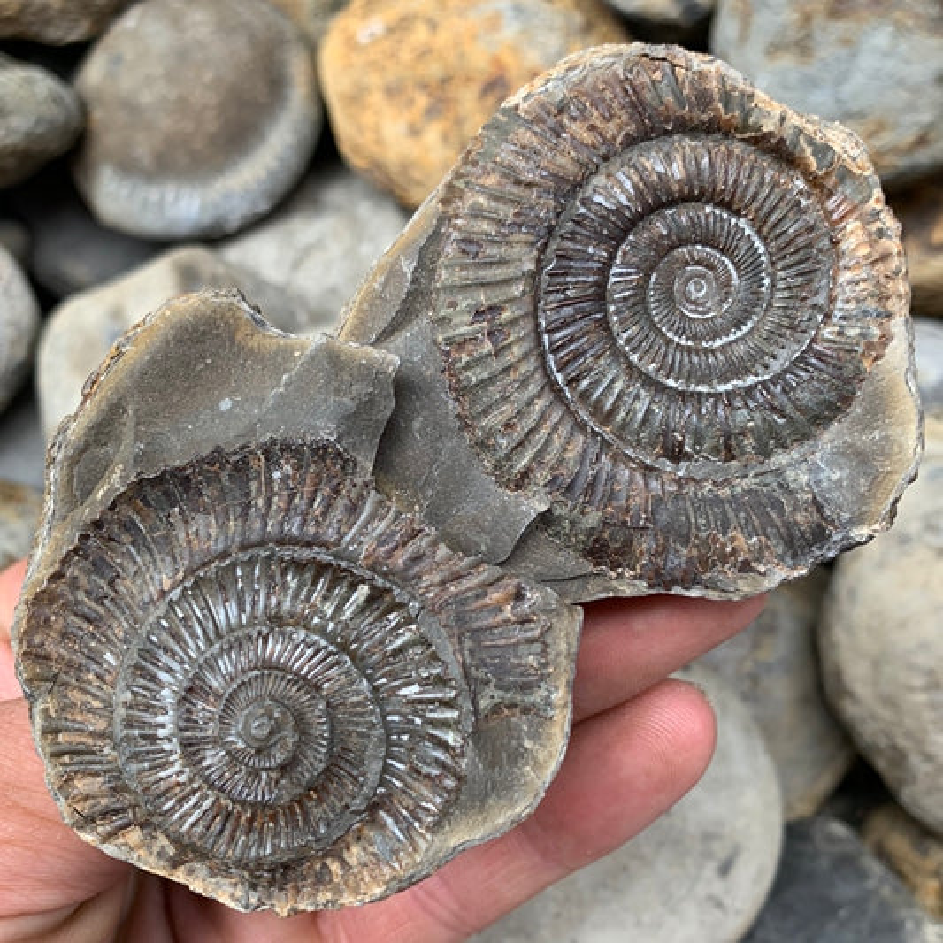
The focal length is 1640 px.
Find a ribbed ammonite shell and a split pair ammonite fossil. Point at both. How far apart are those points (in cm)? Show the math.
Ribbed ammonite shell: pixel (671, 322), depth ~ 24.8 cm
Split pair ammonite fossil: pixel (460, 485), depth ~ 24.9 cm
Difference in the image plane ~ 4.0 cm
Depth difference = 24.9 - 24.8 = 0.1 cm
Total distance = sqrt(difference in the image plane**2 + depth difference**2) = sqrt(4.0**2 + 0.1**2) = 4.0 cm
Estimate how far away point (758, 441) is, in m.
0.251
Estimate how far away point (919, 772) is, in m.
0.324
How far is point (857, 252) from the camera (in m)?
0.250
